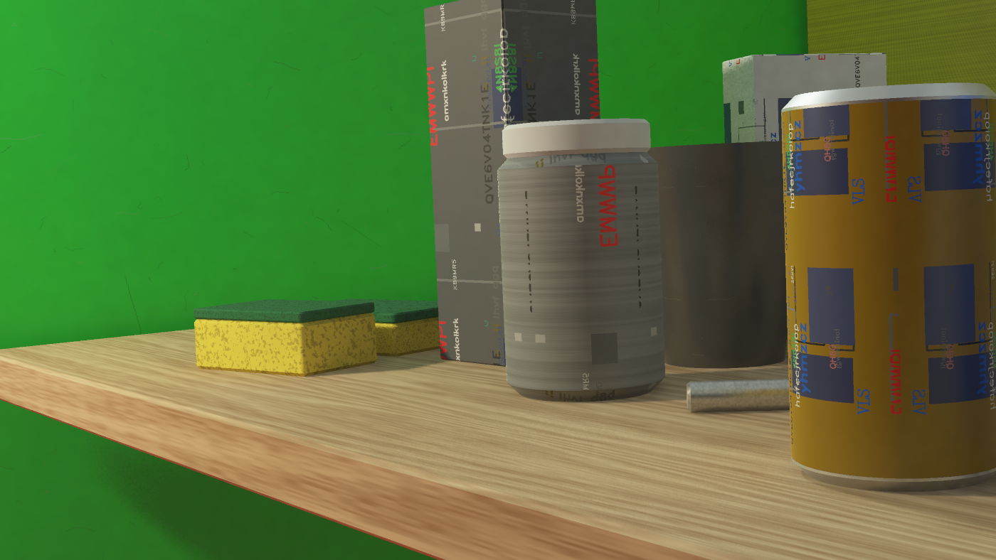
From the camera's viewpoint, is the cup @ (723, 254) closer in than the can @ (891, 285)?
Answer:
No.
How far from the camera would you say the sponge @ (285, 336) is? Tell me briefly.
Answer:
Around 27.8 inches.
Depth reading at the jar @ (581, 260)? Tell me briefly.
Answer:
I'd estimate 22.5 inches.
closest to cam between the spot at pixel (185, 334) and the spot at pixel (75, 394)? Tell me briefly.
Answer:
That would be the spot at pixel (75, 394).
depth from camera for the spot at pixel (637, 372)
Tell me briefly.
Answer:
I'd say 22.9 inches.
Find the distance between the spot at pixel (652, 185) and the camera. Tell me briefly.
Answer:
The camera is 23.1 inches from the spot at pixel (652, 185).
So how far away from us is the spot at pixel (878, 92) in this picture? Tell me briefly.
Answer:
It's about 15.1 inches away.
Distance of the spot at pixel (785, 353) from the lens? Tell me briefly.
Answer:
Close to 27.0 inches.
